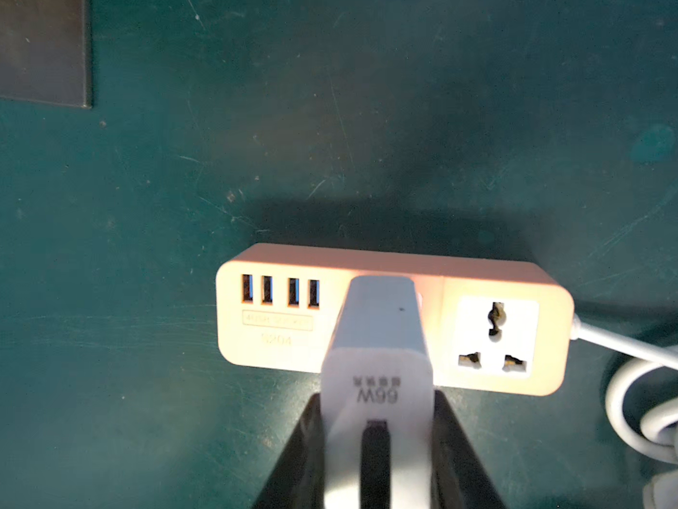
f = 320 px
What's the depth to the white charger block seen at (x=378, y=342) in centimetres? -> 8.1 cm
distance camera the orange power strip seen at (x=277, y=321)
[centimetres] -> 15.6 cm
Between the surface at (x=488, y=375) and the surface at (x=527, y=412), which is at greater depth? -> the surface at (x=527, y=412)
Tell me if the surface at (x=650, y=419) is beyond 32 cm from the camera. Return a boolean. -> false
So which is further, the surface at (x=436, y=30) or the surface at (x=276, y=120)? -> the surface at (x=276, y=120)
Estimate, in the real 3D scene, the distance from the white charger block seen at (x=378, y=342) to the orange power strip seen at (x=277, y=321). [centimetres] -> 8.4 cm
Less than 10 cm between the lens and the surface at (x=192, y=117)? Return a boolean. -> false
